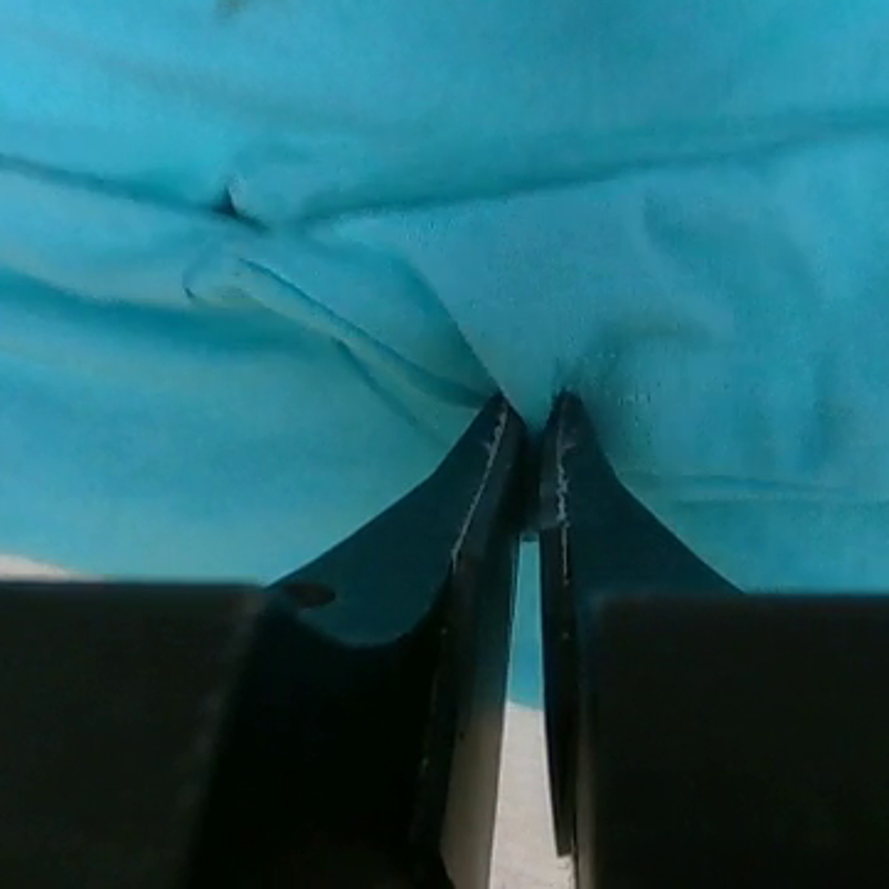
Operator: The teal cloth at [853, 94] within 1in of the fingers' ends? (Y/N)
Robot: N
